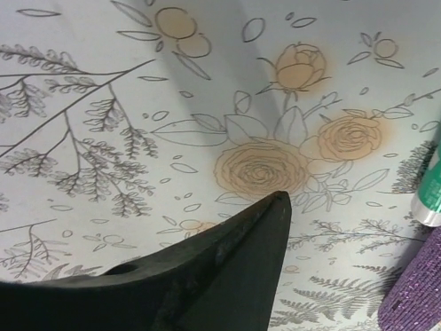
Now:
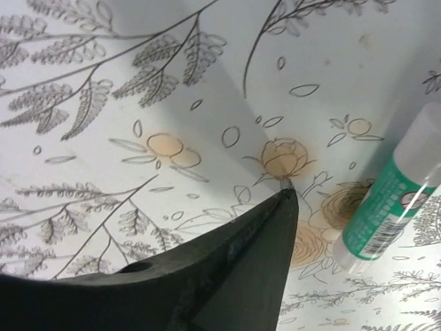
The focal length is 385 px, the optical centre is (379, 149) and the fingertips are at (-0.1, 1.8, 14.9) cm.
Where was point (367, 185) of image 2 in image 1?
[371, 117]
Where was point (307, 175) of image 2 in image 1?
[316, 93]
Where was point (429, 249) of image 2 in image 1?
[402, 199]
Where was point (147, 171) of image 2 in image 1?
[143, 52]
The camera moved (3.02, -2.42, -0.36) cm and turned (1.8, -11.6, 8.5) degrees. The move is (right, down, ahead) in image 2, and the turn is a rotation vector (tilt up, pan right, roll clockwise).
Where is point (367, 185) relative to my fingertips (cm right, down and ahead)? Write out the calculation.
Match in image 1: (371, 117)
Lens distortion: small
With the camera's turn undone = (371, 117) rotated by (-1.8, 11.6, -8.5) degrees = (446, 124)
Shift in x = 446 - 367 = 79 px
Pixels from centre = 446 - 379 = 67 px
Depth = (focal length * move right - pixels from centre * move ahead) / shift = (385 * 3.02 - 67 * (-0.36)) / 79 = (1162.7 - (-24.12)) / 79 = 1186.82 / 79 = 15.0 cm
Right of the camera = (x - centre x) * depth / focal length = (367 - 379) * 15.0 / 385 = -0.5 cm
Down from the camera = (y - centre y) * depth / focal length = (185 - 149) * 15.0 / 385 = 1.4 cm
From the fingertips = (right, down, depth) - fingertips = (-0.5, 1.4, 15.0) - (-0.1, 1.8, 14.9) = (-0.4, -0.4, 0.1) cm
Would closing now pinch that exact spot? yes
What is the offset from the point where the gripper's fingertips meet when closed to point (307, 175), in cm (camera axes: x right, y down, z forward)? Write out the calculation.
Match in image 1: (316, 93)
Lens distortion: small
With the camera's turn undone = (316, 93) rotated by (-1.8, 11.6, -8.5) degrees = (388, 110)
Shift in x = 388 - 307 = 81 px
Pixels from centre = 388 - 379 = 9 px
Depth = (focal length * move right - pixels from centre * move ahead) / shift = (385 * 3.02 - 9 * (-0.36)) / 81 = (1162.7 - (-3.24)) / 81 = 1165.94 / 81 = 14.4 cm
Right of the camera = (x - centre x) * depth / focal length = (307 - 379) * 14.4 / 385 = -2.7 cm
Down from the camera = (y - centre y) * depth / focal length = (175 - 149) * 14.4 / 385 = 1.0 cm
From the fingertips = (right, down, depth) - fingertips = (-2.7, 1.0, 14.4) - (-0.1, 1.8, 14.9) = (-2.6, -0.8, -0.5) cm
Would closing now pinch that exact spot? maybe
